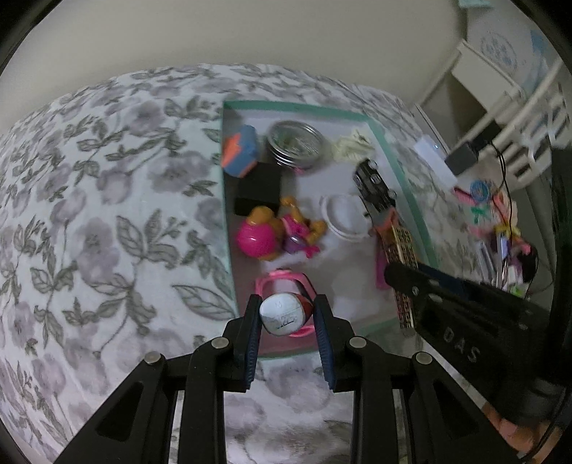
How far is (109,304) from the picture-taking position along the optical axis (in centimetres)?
15.1

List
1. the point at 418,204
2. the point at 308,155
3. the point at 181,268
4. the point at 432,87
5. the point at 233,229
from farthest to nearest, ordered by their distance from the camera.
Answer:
the point at 432,87 > the point at 418,204 > the point at 308,155 > the point at 233,229 > the point at 181,268

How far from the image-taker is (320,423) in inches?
5.91

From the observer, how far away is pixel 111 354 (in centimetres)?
13.3

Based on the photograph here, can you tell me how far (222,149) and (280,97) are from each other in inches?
7.09

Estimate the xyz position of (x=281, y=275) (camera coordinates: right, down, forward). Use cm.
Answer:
(-0.4, 3.7, 18.8)

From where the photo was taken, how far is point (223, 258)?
199mm

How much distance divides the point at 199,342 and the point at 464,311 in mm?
189

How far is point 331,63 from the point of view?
395mm

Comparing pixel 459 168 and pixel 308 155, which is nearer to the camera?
pixel 308 155

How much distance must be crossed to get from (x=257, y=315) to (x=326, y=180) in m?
0.20

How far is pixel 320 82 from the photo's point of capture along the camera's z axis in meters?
0.38

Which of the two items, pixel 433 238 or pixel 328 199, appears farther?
pixel 433 238

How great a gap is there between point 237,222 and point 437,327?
187 mm

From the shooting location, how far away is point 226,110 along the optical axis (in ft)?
0.85

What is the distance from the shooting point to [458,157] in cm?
30.5

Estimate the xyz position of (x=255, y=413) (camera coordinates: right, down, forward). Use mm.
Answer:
(-26, 157, 145)

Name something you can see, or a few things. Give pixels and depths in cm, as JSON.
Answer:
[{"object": "teal-rimmed tray", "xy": [414, 209], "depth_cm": 25.7}, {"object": "small red-and-white tube", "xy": [285, 314], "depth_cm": 10.5}]
